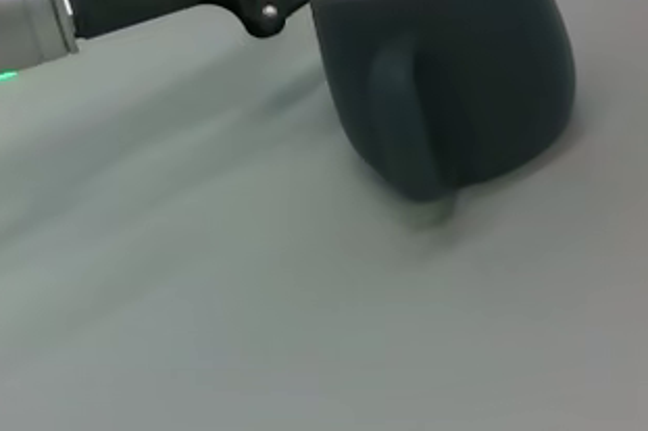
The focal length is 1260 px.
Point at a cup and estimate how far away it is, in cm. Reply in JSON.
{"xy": [446, 57], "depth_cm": 45.2}
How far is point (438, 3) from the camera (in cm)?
44.4
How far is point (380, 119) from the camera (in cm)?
46.4
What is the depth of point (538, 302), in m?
0.41
